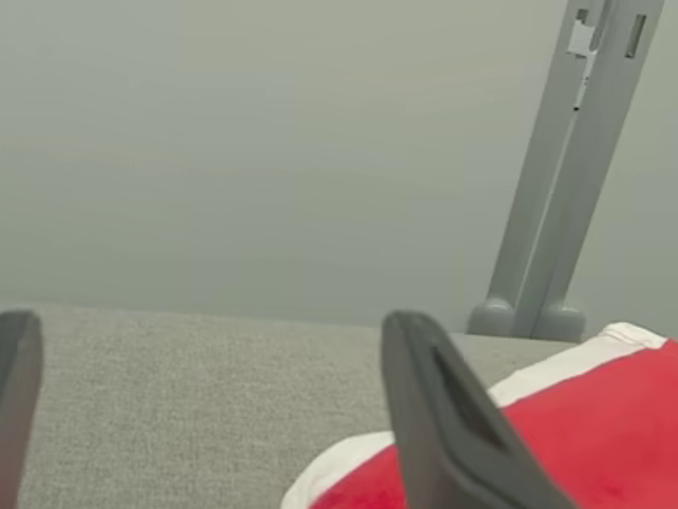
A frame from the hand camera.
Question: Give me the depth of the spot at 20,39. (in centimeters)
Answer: 65.5cm.

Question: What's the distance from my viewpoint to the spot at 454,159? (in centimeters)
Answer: 76.5cm.

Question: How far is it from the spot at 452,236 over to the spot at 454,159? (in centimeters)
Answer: 7.2cm.

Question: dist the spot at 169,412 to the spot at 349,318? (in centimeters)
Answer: 47.0cm.

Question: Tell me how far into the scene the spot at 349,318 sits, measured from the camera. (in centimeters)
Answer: 81.4cm.

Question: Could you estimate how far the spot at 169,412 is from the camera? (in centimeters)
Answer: 35.0cm.

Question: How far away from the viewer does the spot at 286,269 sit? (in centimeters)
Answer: 78.0cm.

